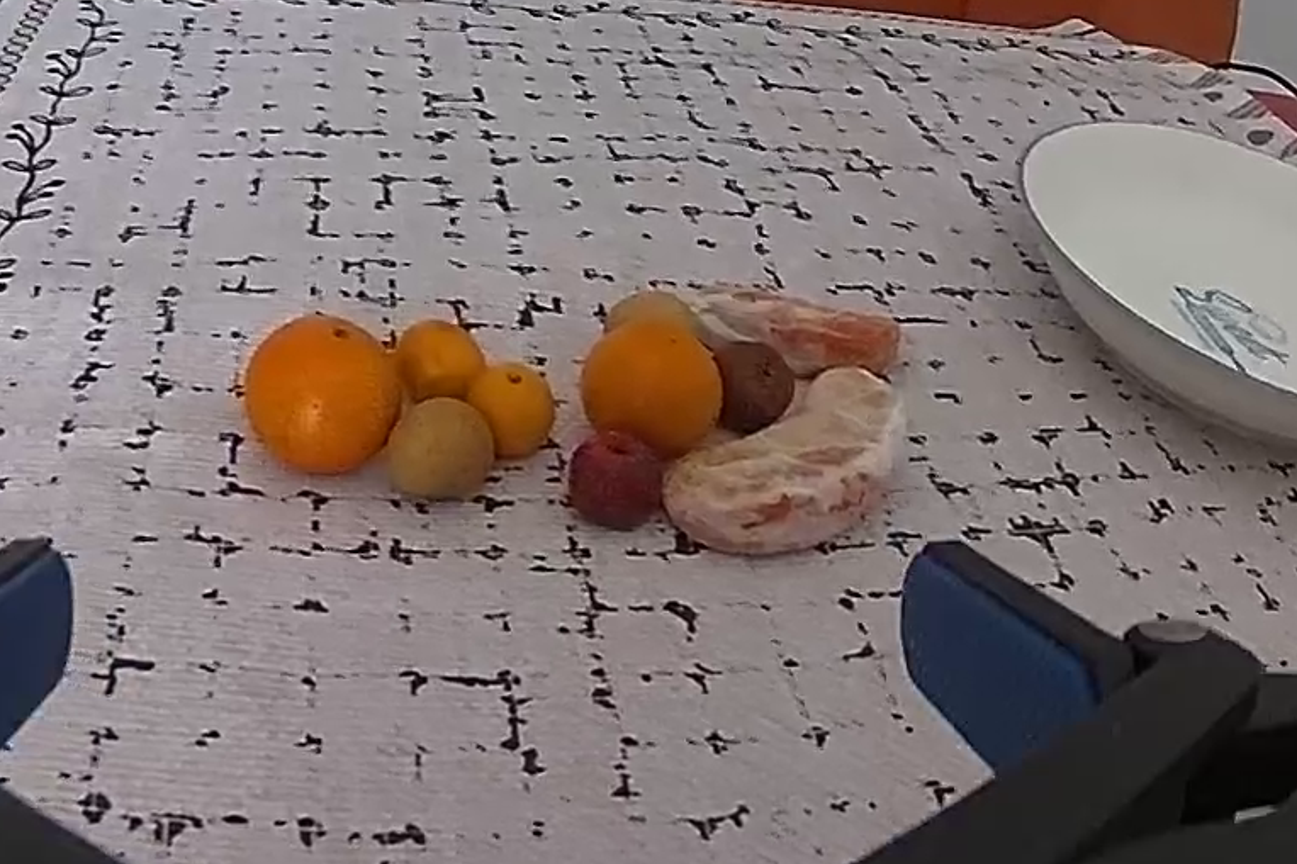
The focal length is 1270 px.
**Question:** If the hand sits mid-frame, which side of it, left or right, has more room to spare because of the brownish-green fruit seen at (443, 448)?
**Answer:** right

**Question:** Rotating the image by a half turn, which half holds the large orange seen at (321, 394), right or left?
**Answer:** right

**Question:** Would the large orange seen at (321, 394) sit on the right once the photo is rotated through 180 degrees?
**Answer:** yes

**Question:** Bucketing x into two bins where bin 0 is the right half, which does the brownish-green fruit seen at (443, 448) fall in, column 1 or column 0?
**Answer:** column 1

